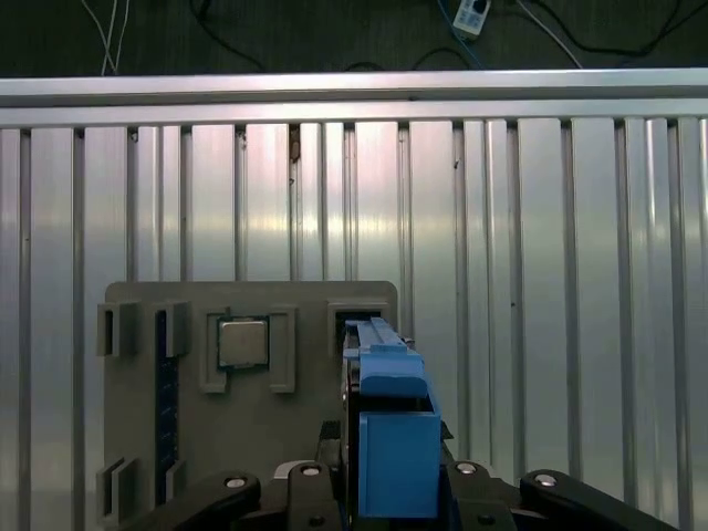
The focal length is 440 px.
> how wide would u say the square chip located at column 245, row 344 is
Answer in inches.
It measures about 1.3 inches.
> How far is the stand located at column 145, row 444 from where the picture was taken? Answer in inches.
12.0 inches.
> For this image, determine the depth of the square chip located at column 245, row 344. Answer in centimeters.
30.0 centimeters or so.
